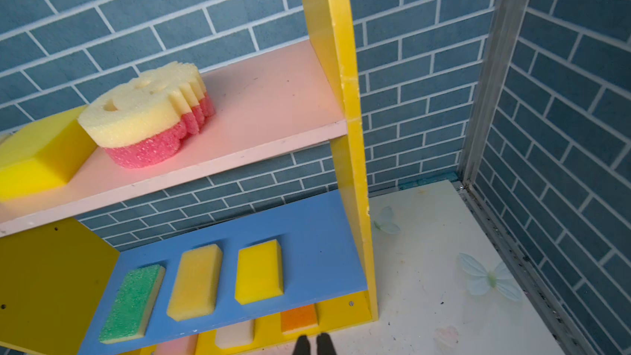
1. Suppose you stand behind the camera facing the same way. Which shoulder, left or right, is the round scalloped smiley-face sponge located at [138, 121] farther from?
right
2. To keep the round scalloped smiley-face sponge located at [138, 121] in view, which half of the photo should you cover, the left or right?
right
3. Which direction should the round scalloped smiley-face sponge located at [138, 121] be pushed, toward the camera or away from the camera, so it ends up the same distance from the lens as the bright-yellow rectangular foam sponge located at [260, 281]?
away from the camera
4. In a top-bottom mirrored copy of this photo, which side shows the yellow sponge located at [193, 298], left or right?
left
